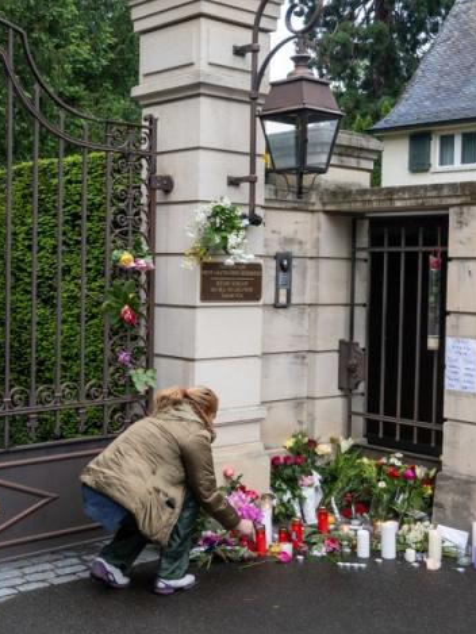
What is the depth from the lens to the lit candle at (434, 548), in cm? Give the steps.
Edges: (435, 526), (433, 570)
Real size across the line of sight ≈ 30.1 cm
Apparent size = sqrt((435 - 433)^2 + (570 - 526)^2) = 44 px
Focal length ≈ 840 px
Distance from the camera = focal length * real size / apparent size = 840 * 30.1 / 44 = 574.6 cm
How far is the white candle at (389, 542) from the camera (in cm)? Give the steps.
Edges: (389, 520), (388, 560)
Real size across the line of sight ≈ 28.0 cm
Apparent size = sqrt((389 - 388)^2 + (560 - 520)^2) = 40 px
Distance from the camera = focal length * real size / apparent size = 840 * 28.0 / 40 = 588.0 cm
